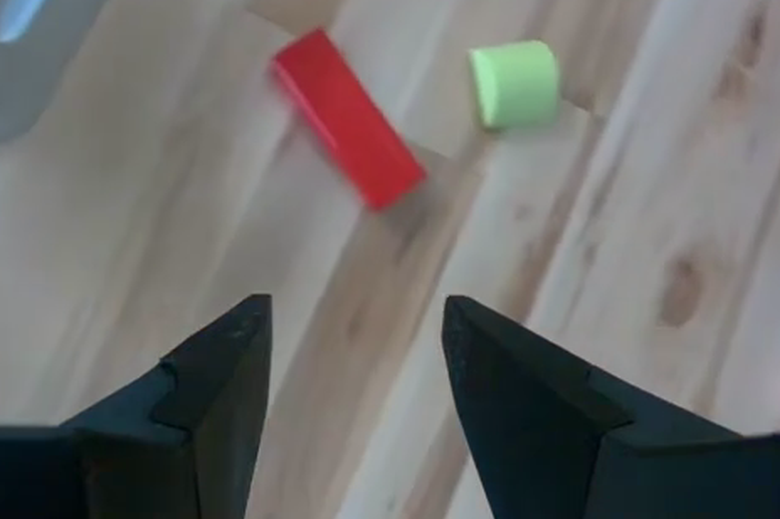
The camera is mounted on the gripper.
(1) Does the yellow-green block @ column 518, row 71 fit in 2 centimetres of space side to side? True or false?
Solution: False
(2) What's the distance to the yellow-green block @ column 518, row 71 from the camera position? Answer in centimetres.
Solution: I'd estimate 22.6 centimetres.
